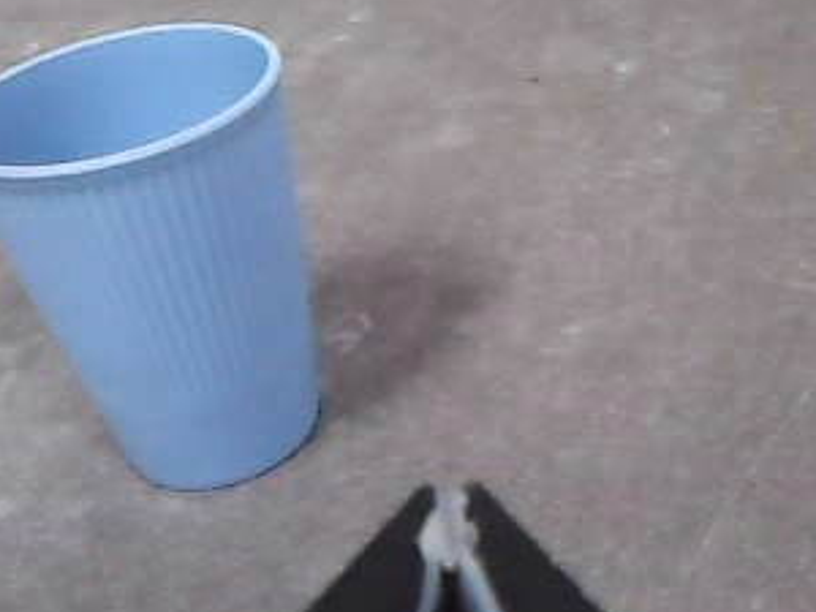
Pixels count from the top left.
Q1. How many centimetres is the cup from the camera along each axis? The axes are x right, y down, z forward; give signed x, y, z.
A1. (-6.8, -2.5, 25.4)

